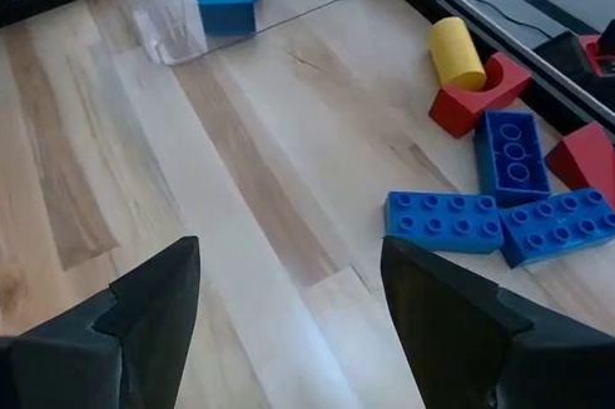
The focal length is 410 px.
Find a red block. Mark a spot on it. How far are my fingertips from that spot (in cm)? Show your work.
Where the fingertips would meet: at (290, 254), depth ≈ 10.9 cm
Red block: at (461, 104), depth ≈ 27.5 cm
Forward = object depth − fingertip depth = 27.5 − 10.9 = 16.6 cm
Right of the fingertips ≈ 13.3 cm
Down from the fingertips ≈ -7.4 cm
Total distance = √(forward² + right² + down²) = √(16.6² + 13.3² + (-7.4)²) = 22.5 cm
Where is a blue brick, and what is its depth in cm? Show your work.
Position in the image: (559, 225)
Edges: (505, 239), (613, 211)
Size in the image = √((613 − 505)² + (239 − 211)²) = 112 px
Actual size ≈ 6.2 cm
Distance = focal length × actual size / size in the image = 410 × 6.2 / 112 = 22.7 cm
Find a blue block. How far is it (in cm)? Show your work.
Position in the image: (447, 222)
Edges: (385, 219), (500, 225)
Size in the image = √((500 − 385)² + (225 − 219)²) = 115 px
Actual size ≈ 6.5 cm
Distance = focal length × actual size / size in the image = 410 × 6.5 / 115 = 23.2 cm
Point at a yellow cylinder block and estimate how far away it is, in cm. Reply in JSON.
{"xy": [455, 58], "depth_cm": 30.1}
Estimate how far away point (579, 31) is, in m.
1.50
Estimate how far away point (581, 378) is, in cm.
4.8
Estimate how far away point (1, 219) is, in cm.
29.3
